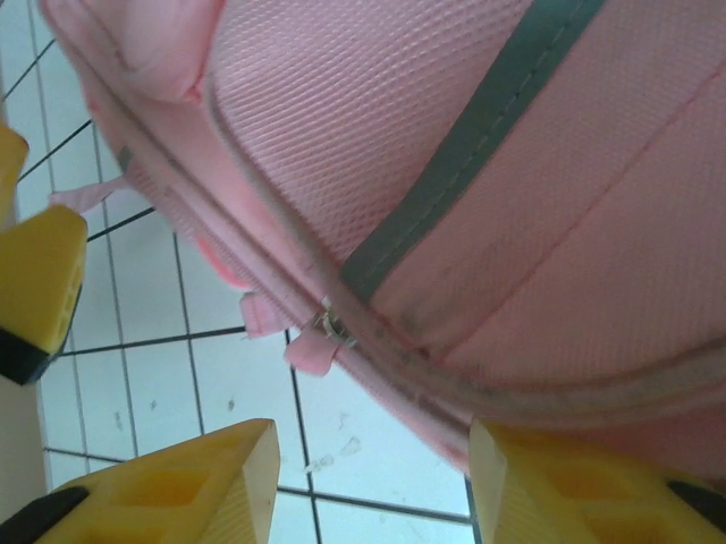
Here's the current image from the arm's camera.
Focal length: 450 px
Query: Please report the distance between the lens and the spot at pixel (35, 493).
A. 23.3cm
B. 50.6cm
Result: B
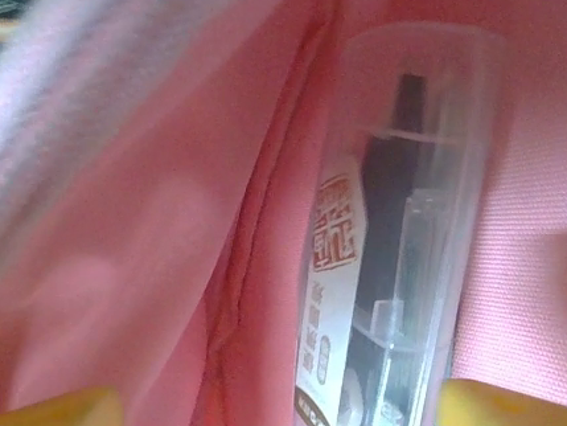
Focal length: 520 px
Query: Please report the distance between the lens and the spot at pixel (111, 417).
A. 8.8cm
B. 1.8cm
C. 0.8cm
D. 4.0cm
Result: A
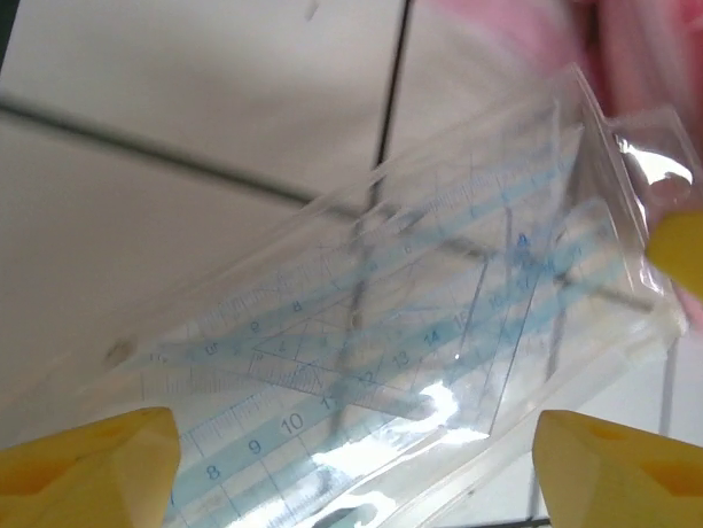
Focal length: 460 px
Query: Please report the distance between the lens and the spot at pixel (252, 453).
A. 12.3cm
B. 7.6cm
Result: A
